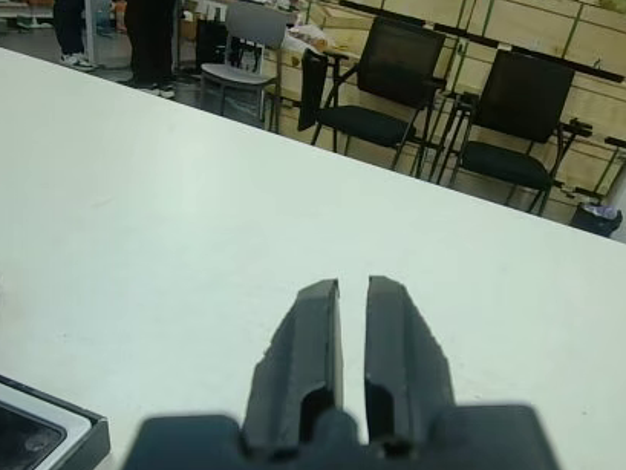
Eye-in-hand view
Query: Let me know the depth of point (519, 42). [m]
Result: about 2.42 m
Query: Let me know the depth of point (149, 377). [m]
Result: about 0.24 m
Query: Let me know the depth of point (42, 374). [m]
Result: about 0.23 m
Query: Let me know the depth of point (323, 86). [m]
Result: about 2.49 m
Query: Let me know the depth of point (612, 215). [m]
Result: about 2.33 m
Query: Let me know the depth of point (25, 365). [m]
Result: about 0.23 m
